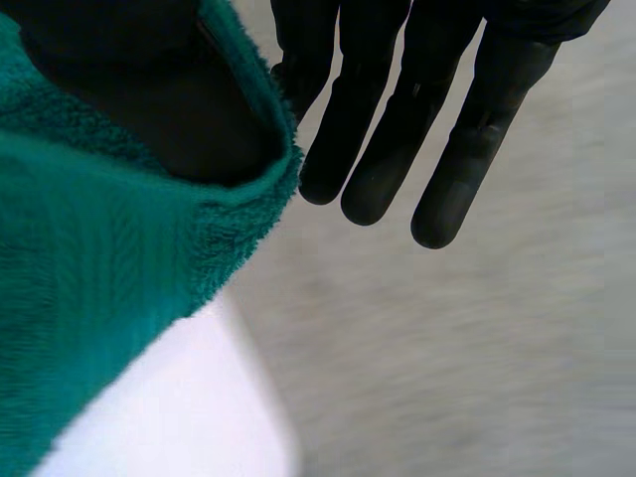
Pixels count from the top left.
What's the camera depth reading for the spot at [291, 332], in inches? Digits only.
25.5
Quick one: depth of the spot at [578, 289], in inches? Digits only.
21.5
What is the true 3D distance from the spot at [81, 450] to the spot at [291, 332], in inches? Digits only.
14.2
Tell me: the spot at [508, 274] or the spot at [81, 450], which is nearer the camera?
spot at [81, 450]
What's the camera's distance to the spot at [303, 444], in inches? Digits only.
26.2
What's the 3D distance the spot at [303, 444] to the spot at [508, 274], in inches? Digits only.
17.2
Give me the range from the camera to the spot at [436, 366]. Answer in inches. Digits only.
23.7
